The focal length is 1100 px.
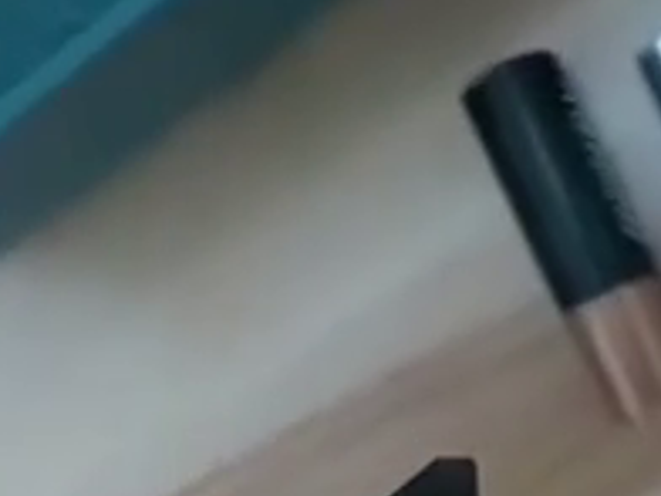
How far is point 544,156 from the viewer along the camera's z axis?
134 mm

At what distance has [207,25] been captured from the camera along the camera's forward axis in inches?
4.95

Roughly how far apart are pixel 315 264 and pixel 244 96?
2.6cm

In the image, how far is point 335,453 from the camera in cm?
15.6

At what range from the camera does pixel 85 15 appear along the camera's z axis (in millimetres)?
168

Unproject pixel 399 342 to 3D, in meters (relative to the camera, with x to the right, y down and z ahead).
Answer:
(0.010, 0.013, 0.152)

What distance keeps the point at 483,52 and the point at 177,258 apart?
53mm

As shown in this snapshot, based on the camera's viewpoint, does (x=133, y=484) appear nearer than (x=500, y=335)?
No

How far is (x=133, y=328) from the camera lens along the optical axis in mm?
167

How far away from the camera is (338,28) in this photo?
0.155 metres

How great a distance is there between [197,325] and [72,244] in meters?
0.023

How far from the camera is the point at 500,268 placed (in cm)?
14.7

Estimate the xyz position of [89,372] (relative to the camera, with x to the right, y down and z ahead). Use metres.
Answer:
(-0.035, 0.019, 0.170)

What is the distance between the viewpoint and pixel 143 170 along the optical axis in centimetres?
16.6

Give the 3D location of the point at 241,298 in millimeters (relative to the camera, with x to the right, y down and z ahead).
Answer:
(-12, 7, 161)

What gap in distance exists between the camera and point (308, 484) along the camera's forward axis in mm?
157

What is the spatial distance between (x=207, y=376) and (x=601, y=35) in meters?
0.074
